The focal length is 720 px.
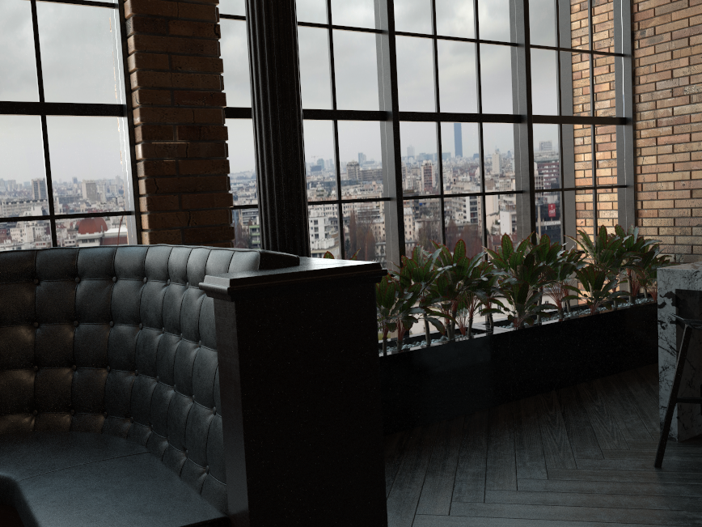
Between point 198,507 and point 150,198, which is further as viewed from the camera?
point 150,198

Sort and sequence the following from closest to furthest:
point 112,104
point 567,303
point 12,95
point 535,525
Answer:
point 535,525
point 12,95
point 112,104
point 567,303

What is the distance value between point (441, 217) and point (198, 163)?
1870 millimetres

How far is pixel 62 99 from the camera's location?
3587mm

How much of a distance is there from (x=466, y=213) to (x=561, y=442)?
1847 millimetres

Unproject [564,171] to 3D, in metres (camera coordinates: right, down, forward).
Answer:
(1.66, -0.72, 5.63)

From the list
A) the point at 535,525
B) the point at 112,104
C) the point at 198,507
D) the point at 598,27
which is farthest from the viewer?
the point at 598,27

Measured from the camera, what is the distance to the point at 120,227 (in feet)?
12.4

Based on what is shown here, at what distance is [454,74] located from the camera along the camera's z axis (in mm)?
4982

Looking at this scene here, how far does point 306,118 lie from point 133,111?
3.54 feet

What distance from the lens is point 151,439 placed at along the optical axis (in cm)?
250

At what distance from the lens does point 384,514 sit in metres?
2.07

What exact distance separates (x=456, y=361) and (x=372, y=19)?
7.28 ft

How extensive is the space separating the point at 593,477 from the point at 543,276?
1.84 meters

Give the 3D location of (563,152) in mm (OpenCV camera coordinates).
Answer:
(1653, -863, 5621)

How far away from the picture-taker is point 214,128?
382cm

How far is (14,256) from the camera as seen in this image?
2885 millimetres

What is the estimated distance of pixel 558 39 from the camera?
18.1 ft

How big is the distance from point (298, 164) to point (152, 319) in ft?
2.69

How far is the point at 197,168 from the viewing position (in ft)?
12.4

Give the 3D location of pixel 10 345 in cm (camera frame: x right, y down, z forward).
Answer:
(-136, 33, 283)

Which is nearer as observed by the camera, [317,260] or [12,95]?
[317,260]

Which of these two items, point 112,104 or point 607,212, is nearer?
point 112,104
